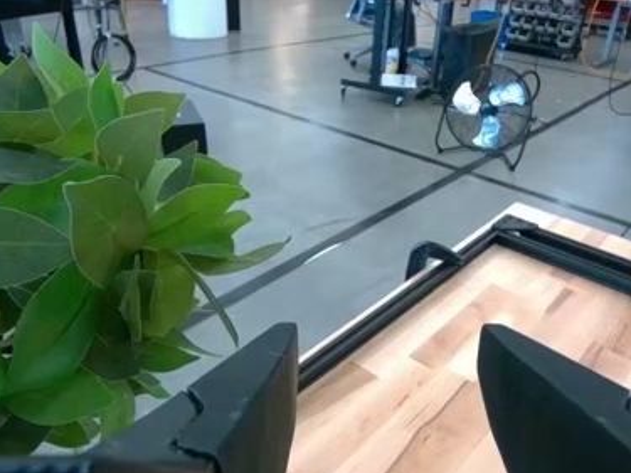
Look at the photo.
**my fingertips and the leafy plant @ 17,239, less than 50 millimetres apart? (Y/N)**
N

